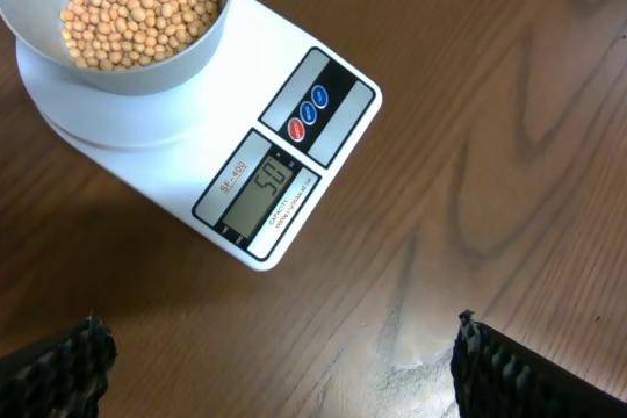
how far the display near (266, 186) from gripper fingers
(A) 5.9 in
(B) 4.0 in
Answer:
A
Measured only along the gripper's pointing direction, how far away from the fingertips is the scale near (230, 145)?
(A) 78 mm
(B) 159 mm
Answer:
B
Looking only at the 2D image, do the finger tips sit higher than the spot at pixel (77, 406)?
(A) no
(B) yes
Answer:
B
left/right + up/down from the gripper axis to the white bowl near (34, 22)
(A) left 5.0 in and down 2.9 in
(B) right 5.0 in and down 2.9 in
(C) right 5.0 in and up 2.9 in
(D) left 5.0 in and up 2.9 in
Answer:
D
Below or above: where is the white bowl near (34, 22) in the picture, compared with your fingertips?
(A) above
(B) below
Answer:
A
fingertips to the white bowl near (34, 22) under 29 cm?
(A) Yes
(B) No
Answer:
A
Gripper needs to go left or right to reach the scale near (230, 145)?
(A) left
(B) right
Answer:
A
